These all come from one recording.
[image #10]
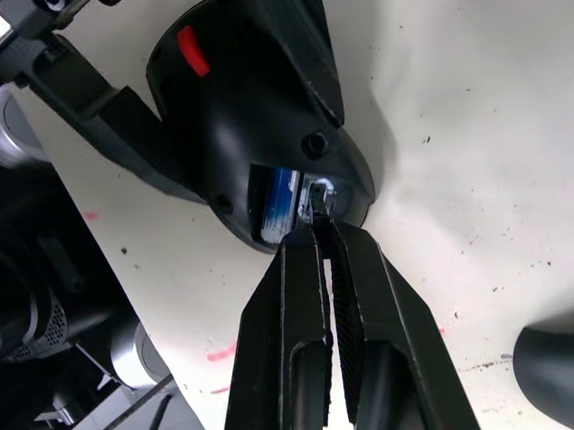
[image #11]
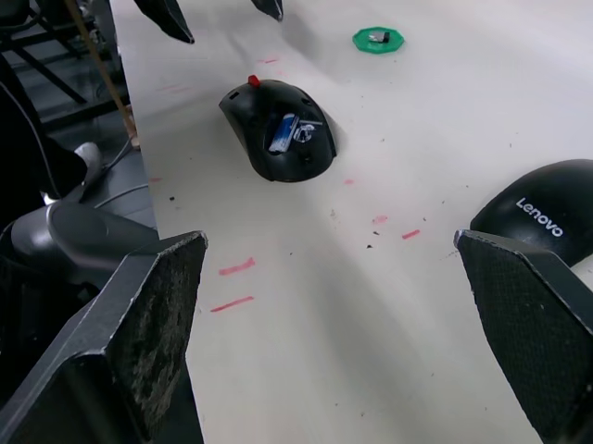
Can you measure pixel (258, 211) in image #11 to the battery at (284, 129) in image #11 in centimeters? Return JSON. {"estimate_cm": 5.8}
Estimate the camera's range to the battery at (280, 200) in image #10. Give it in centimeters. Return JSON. {"estimate_cm": 13.0}
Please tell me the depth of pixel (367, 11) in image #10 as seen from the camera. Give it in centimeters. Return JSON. {"estimate_cm": 12.4}
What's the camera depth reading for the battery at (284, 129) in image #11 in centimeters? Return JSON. {"estimate_cm": 23.9}
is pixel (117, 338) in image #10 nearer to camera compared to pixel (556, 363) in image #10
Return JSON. {"estimate": false}
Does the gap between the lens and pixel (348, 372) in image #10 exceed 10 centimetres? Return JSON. {"estimate": false}
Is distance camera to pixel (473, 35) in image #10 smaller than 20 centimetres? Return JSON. {"estimate": true}
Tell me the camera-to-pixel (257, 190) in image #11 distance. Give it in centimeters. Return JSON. {"estimate_cm": 23.9}
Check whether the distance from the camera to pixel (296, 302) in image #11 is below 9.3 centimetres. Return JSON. {"estimate": false}
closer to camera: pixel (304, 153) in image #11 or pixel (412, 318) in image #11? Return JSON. {"estimate": "pixel (412, 318) in image #11"}
